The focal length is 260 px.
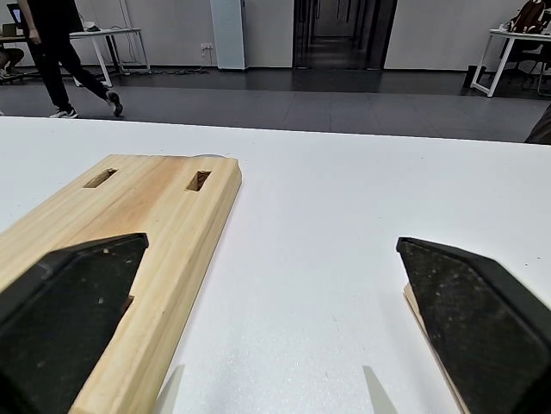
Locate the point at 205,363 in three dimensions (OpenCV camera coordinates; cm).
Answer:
(-3.5, 7.2, 13.5)

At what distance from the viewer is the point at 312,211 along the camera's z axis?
240 mm

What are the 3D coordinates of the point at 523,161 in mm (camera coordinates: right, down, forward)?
(309, -76, 320)

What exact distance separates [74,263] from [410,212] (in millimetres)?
246

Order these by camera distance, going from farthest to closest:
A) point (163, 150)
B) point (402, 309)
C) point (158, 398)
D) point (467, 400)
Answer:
point (163, 150)
point (402, 309)
point (158, 398)
point (467, 400)

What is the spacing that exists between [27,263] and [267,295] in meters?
0.154

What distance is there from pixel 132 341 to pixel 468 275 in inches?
5.28

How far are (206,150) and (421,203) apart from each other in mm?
269

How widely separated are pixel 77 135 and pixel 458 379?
0.523 metres

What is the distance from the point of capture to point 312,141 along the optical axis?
1.239 ft

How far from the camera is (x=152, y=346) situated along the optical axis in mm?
124

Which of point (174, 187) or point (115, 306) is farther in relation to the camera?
point (174, 187)

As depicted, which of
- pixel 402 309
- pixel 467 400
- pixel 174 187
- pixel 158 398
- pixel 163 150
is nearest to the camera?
pixel 467 400

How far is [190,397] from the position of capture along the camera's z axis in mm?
122

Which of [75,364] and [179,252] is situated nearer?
[75,364]

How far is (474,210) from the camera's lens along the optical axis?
0.242 metres

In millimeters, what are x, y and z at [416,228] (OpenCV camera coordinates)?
(120, 5, 220)

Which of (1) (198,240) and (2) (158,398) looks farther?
(1) (198,240)

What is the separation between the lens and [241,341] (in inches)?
5.67

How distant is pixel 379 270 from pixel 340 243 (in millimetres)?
35

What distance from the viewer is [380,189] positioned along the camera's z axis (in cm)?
27.0

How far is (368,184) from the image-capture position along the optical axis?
0.280 meters

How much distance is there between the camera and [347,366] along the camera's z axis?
0.134 metres
